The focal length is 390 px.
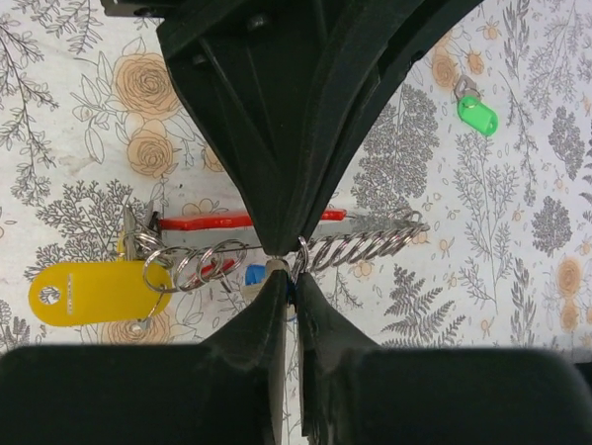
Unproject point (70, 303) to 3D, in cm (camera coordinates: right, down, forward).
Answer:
(-7.7, 2.7, 13.0)

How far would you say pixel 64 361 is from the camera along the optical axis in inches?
1.29

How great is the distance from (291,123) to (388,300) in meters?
0.217

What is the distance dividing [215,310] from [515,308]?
0.282 metres

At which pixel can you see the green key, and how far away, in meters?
[476, 114], 0.336 meters

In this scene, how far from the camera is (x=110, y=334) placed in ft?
0.718

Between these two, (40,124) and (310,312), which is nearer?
(310,312)

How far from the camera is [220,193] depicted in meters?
0.247

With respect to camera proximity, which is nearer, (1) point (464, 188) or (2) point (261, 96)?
(2) point (261, 96)

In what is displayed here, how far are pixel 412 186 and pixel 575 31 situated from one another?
0.275m

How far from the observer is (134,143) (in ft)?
0.744

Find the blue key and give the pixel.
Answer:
(256,276)

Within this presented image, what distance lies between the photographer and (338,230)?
0.282 metres

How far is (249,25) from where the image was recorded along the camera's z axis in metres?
0.106

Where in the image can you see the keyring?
(197, 265)

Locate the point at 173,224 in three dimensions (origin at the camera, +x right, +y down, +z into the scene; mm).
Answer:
(-74, 2, 234)

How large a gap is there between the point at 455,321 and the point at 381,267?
3.60 inches

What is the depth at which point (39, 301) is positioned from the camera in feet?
0.411

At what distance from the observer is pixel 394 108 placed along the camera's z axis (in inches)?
12.01
